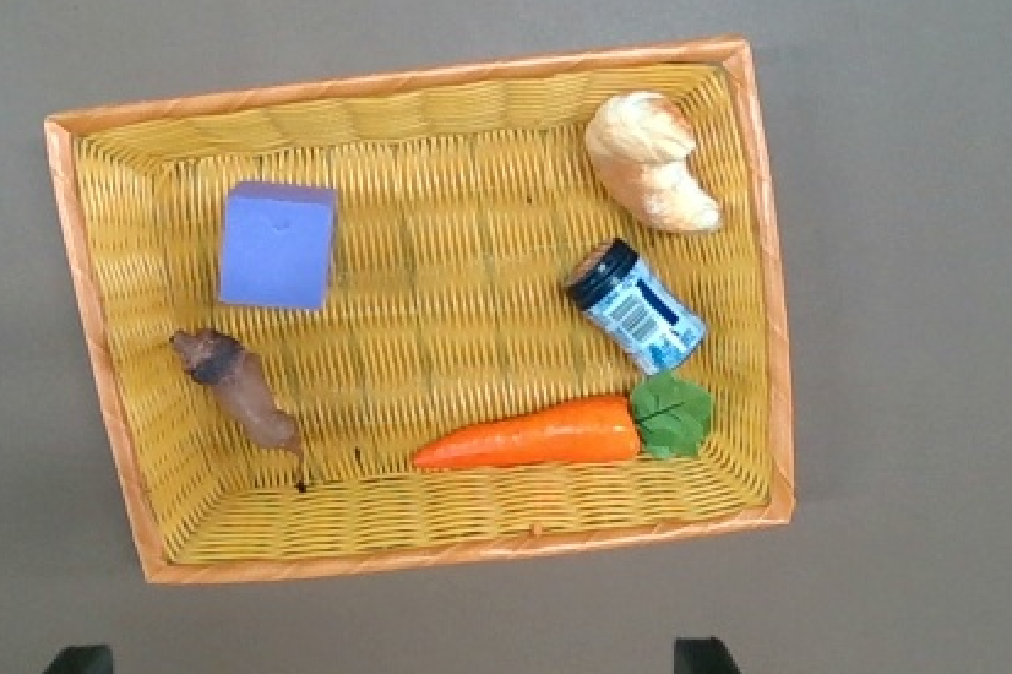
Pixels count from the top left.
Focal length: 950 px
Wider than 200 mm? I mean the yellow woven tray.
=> yes
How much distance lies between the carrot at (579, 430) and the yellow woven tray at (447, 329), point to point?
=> ~104 mm
